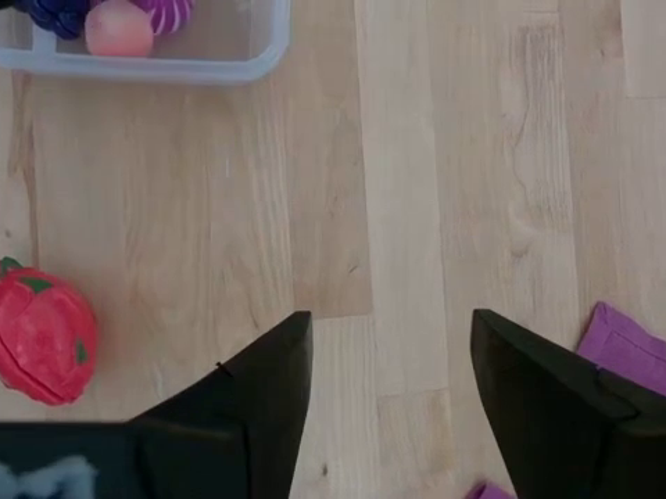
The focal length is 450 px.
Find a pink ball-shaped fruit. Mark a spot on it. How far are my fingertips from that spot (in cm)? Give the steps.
Where the fingertips would meet: pixel (390, 328), depth ≈ 10.9 cm
Pink ball-shaped fruit: pixel (118, 29), depth ≈ 21.6 cm
Forward = object depth - fingertip depth = 21.6 - 10.9 = 10.7 cm
Right of the fingertips ≈ -12.1 cm
Down from the fingertips ≈ -12.6 cm
Total distance = sqrt(forward^2 + right^2 + down^2) = sqrt(10.7^2 + (-12.1)^2 + (-12.6)^2) = 20.5 cm
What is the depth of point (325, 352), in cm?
27.1
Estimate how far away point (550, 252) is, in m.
0.295
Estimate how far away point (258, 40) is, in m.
0.268
